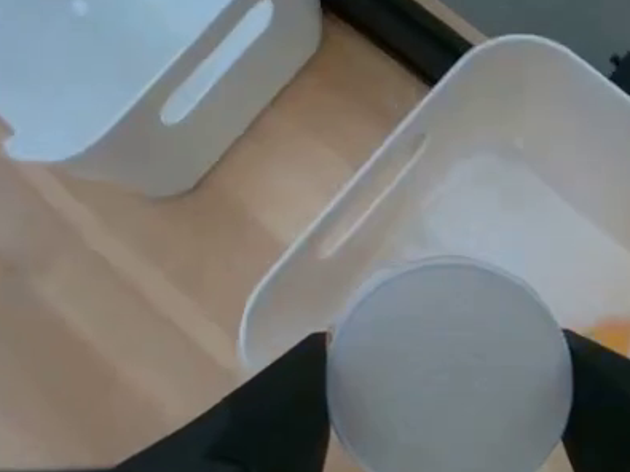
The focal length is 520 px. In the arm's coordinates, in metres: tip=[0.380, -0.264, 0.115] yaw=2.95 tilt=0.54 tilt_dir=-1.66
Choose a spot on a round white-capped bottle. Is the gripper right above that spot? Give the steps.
Round white-capped bottle: at (448, 378)
Going straight down, the gripper lands at: (441, 355)
Gap right in the picture ≈ 0.001 m
Gap up in the picture ≈ -0.005 m
Picture right, in the arm's axes = (cos(yaw), sin(yaw)) = (cos(2.95), sin(2.95)) = (-0.982, 0.190)
Picture up, in the arm's axes = (-sin(yaw), cos(yaw)) = (-0.190, -0.982)
Move = gap right × picture right + gap up × picture up = 0.001 × (-0.982, 0.190) + (-0.005) × (-0.190, -0.982) = (0.000, 0.005) m
New position = tip + move = (0.380, -0.264) + (0.000, 0.005) = (0.380, -0.259) m
Length of the move = √(0.000² + 0.005²) = 0.005 m
Lined up (within 0.02 m)? 0.005 < 0.02, so yes
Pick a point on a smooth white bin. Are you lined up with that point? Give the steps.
Smooth white bin: at (364, 222)
Going straight down, the gripper lands at: (441, 355)
Gap right in the picture ≈ -0.026 m
Gap up in the picture ≈ 0.049 m
Picture right, in the arm's axes = (cos(yaw), sin(yaw)) = (cos(2.95), sin(2.95)) = (-0.982, 0.190)
Picture up, in the arm's axes = (-sin(yaw), cos(yaw)) = (-0.190, -0.982)
Move = gap right × picture right + gap up × picture up = -0.026 × (-0.982, 0.190) + 0.049 × (-0.190, -0.982) = (0.016, -0.053) m
New position = tip + move = (0.380, -0.264) + (0.016, -0.053) = (0.396, -0.317) m
Length of the move = √(0.016² + (-0.053)²) = 0.055 m
Lined up (within 0.02 m)? 0.055 ≥ 0.02, so no
